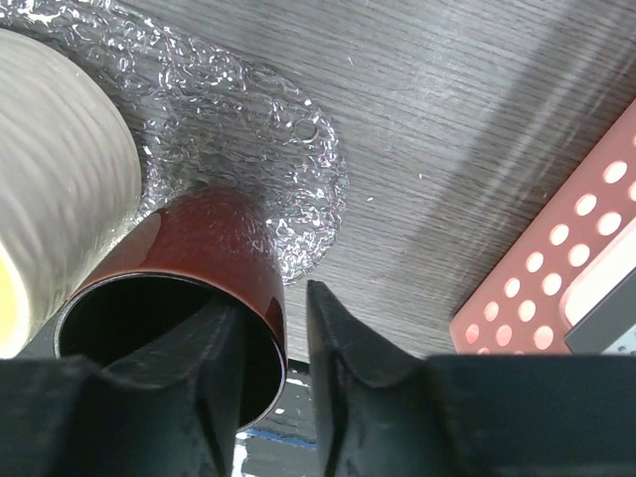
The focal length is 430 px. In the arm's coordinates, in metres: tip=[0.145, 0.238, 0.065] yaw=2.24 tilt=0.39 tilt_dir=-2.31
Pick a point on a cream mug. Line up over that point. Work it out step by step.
Cream mug: at (1, 166)
Going straight down, the gripper lands at: (274, 288)
Offset right in the picture: about -0.068 m
Offset up in the picture: about 0.050 m
Picture right, in the arm's axes = (cos(yaw), sin(yaw)) = (cos(2.24), sin(2.24)) = (-0.620, 0.784)
Picture up, in the arm's axes = (-sin(yaw), cos(yaw)) = (-0.784, -0.620)
Move = offset right * picture right + offset up * picture up = -0.068 * (-0.620, 0.784) + 0.050 * (-0.784, -0.620) = (0.003, -0.084) m
Goal = tip + move = (0.145, 0.238) + (0.003, -0.084) = (0.148, 0.154) m
Length of the move = sqrt(0.003^2 + (-0.084)^2) = 0.084 m
Lined up already (within 0.02 m)? 0.084 >= 0.02, so no
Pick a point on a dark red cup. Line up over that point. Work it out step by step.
Dark red cup: at (198, 250)
Going straight down, the gripper lands at: (274, 288)
Offset right in the picture: about -0.020 m
Offset up in the picture: about 0.025 m
Picture right, in the arm's axes = (cos(yaw), sin(yaw)) = (cos(2.24), sin(2.24)) = (-0.620, 0.784)
Picture up, in the arm's axes = (-sin(yaw), cos(yaw)) = (-0.784, -0.620)
Move = offset right * picture right + offset up * picture up = -0.020 * (-0.620, 0.784) + 0.025 * (-0.784, -0.620) = (-0.007, -0.031) m
Goal = tip + move = (0.145, 0.238) + (-0.007, -0.031) = (0.138, 0.207) m
Length of the move = sqrt((-0.007)^2 + (-0.031)^2) = 0.032 m
Lined up already (within 0.02 m)? 0.032 >= 0.02, so no
